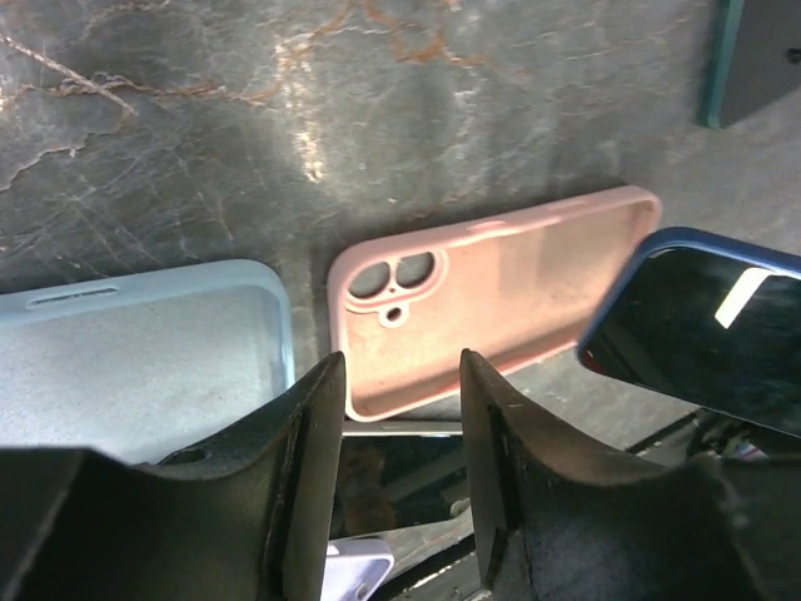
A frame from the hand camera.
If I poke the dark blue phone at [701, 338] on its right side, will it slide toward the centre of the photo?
Yes
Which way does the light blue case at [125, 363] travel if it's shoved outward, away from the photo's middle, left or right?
Left
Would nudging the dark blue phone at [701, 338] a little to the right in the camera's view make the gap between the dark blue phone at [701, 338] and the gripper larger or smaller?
Larger
